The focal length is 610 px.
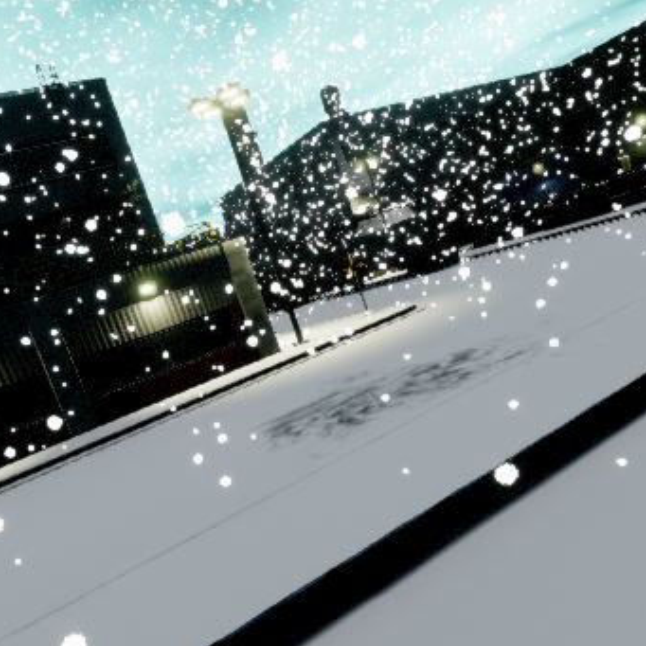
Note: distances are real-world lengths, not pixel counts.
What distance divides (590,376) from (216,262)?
1766cm

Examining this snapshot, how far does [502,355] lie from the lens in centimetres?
1290

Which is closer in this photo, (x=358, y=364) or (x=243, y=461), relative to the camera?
(x=243, y=461)

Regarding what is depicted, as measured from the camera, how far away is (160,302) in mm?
22788

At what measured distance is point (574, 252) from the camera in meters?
26.7

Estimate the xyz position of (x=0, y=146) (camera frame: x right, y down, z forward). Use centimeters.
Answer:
(-1497, -804, 2772)

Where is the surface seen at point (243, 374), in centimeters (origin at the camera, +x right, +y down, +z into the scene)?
(-295, 192, 2163)

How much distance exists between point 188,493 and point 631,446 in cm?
674

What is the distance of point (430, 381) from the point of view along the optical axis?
12.6m

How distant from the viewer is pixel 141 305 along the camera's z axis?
73.4 ft

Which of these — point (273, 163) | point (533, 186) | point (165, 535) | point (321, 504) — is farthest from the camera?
point (273, 163)

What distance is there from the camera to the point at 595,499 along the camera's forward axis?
6.29m

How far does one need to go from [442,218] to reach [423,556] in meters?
40.4

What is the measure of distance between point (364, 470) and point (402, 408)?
11.9 ft

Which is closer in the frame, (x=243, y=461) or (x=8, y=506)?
(x=243, y=461)

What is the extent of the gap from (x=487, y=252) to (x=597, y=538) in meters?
37.9

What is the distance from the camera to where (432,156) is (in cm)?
6474

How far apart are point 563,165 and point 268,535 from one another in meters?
52.3

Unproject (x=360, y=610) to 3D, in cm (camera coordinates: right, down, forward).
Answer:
(34, 269, 543)

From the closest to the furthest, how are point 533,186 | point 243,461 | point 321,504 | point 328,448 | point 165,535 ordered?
point 321,504 < point 165,535 < point 328,448 < point 243,461 < point 533,186

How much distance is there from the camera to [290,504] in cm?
736

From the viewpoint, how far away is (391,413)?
11.1m

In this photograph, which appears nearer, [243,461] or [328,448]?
[328,448]
